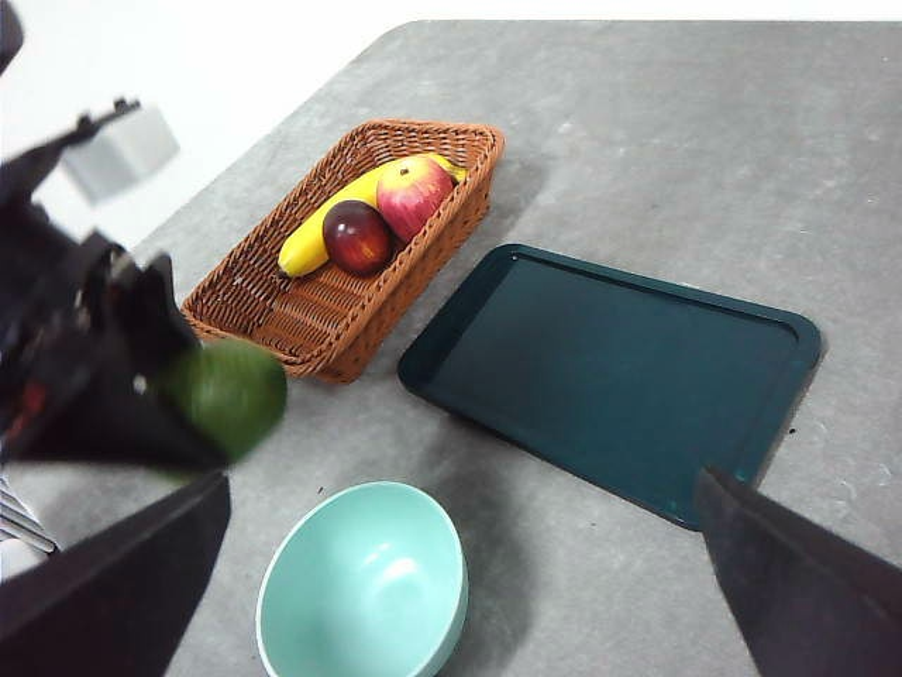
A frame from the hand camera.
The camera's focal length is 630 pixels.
Input: To get to the red apple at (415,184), does the dark tray at (637,381) need to travel up or down in the frame?
(A) down
(B) up
Output: B
Input: To withdraw sideways from the dark tray at (637,381), should the gripper move to the left or to the right?
(A) right
(B) left
Output: B
Input: In this wrist-camera shot, is the red apple to the right or the left of the dark tray at (637,381)?
(A) left
(B) right
Output: A
